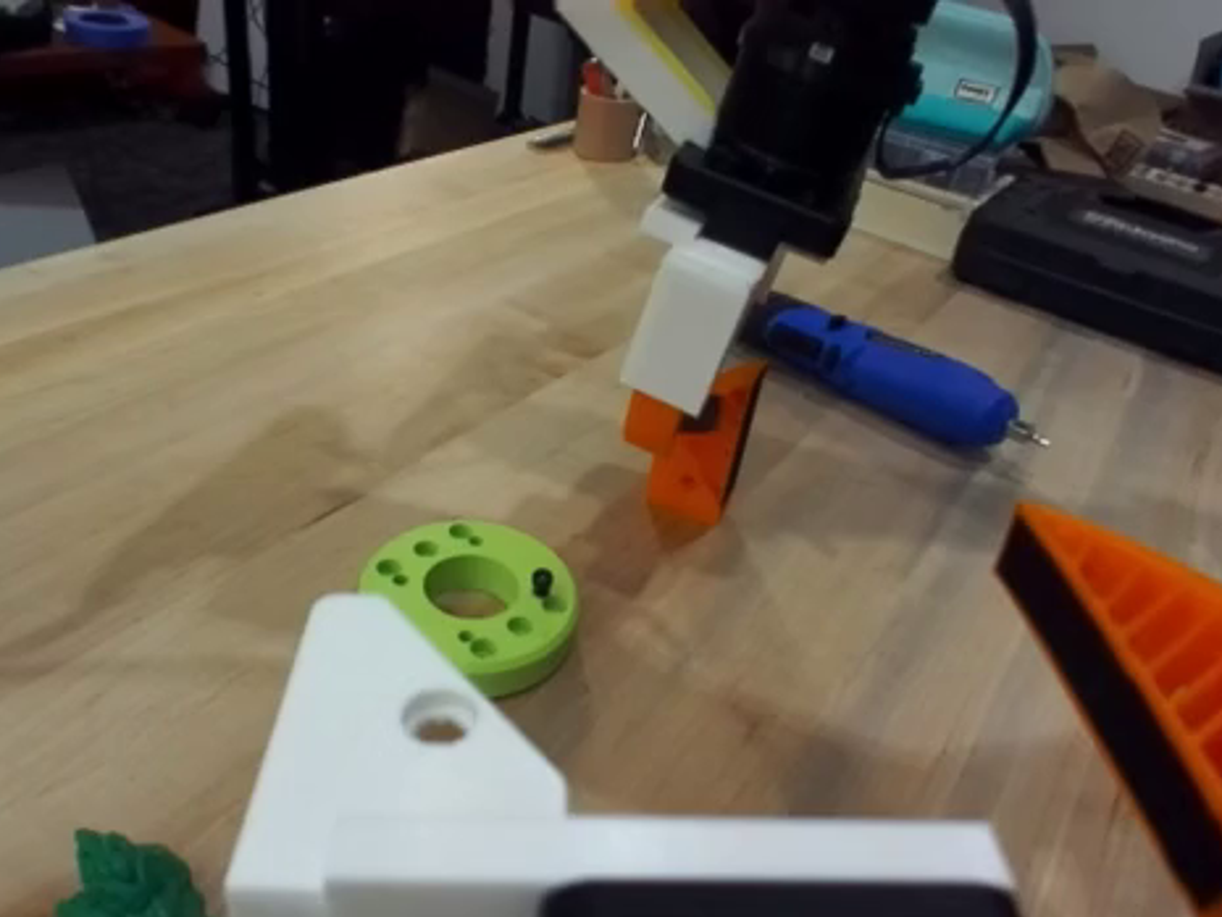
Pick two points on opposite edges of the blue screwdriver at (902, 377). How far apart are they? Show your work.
True size ≈ 4.1 cm
Opposite edges: (885, 413), (916, 349)
Apparent size = √((916 - 885)² + (413 - 349)²) = 71 px
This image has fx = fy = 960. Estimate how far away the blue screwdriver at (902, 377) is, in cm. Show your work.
Depth = focal length · true size / apparent size = 960 · 4.1 / 71 = 55.4 cm
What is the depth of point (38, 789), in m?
0.307
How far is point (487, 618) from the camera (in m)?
0.393
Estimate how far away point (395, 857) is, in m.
0.086
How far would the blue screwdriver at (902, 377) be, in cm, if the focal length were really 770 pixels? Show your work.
Depth = focal length · true size / apparent size = 770 · 4.1 / 71 = 44.5 cm
